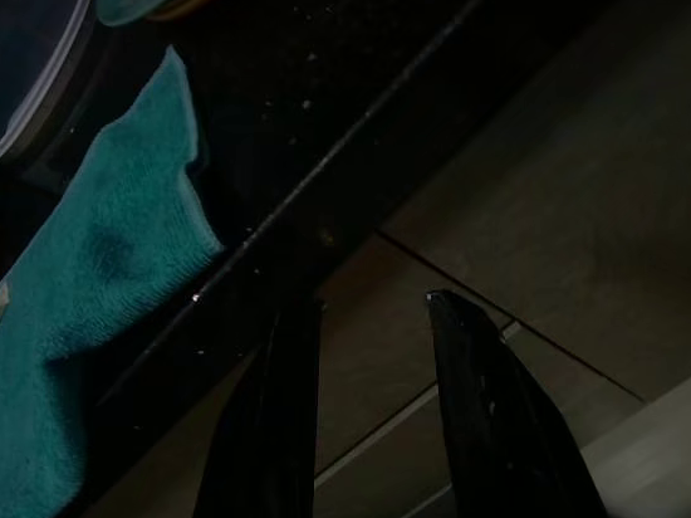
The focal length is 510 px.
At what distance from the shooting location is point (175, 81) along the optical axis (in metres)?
0.25

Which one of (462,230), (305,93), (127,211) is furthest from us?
(462,230)

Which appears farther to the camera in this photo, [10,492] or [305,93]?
[10,492]

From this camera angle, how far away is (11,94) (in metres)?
0.44

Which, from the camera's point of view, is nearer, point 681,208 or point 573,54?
point 573,54

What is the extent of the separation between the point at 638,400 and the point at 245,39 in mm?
698

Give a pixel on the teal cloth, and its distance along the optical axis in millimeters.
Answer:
(59, 360), 190 millimeters

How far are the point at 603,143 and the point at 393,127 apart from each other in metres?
0.15

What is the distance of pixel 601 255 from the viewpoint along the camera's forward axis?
13.76 inches

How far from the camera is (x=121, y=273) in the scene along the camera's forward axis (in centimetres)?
20.0

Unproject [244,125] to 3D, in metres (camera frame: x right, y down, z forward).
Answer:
(-0.043, -0.057, 0.213)

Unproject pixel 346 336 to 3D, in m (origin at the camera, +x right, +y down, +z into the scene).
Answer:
(0.000, 0.045, 0.300)

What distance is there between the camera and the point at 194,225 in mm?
186

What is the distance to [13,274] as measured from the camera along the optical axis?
1.041 feet

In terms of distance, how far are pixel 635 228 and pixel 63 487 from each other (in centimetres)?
35.2

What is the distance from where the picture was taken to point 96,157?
270mm

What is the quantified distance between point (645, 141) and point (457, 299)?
232 mm

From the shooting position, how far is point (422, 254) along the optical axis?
0.879 feet
